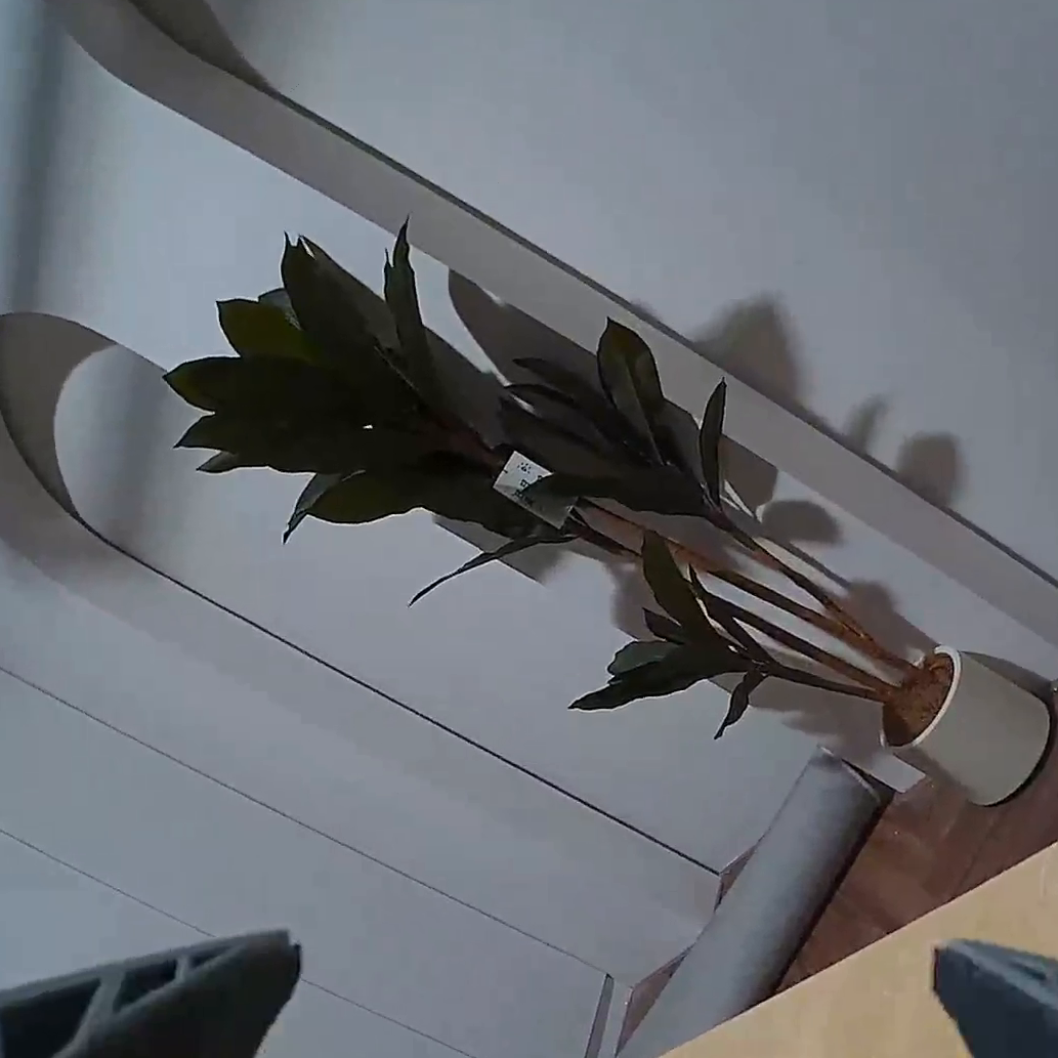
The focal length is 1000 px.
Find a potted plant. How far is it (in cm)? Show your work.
Location: (333, 389)
Edges: (232, 300), (1031, 771)
Size in pixels = √((1031 − 232)² + (771 − 300)²) = 927 px
True size ≈ 146.7 cm
Distance = focal length × true size ÷ size in pixels = 1000 × 146.7 ÷ 927 = 158.3 cm
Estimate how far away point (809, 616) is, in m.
1.709
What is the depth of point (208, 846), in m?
2.617
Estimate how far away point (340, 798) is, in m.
2.669
